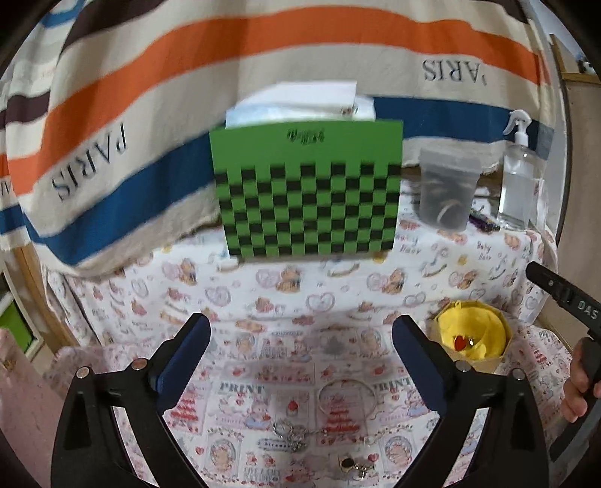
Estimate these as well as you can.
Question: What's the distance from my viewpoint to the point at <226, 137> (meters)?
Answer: I'd say 0.179 m.

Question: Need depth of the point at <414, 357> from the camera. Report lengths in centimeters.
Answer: Roughly 8.0 cm from the viewpoint.

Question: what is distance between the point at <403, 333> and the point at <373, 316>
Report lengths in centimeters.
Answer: ~22.7 cm

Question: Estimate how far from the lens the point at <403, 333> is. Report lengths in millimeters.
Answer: 94 mm.

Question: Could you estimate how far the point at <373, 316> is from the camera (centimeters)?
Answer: The point at <373, 316> sits about 30.6 cm away.

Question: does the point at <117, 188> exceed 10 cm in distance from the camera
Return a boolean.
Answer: True

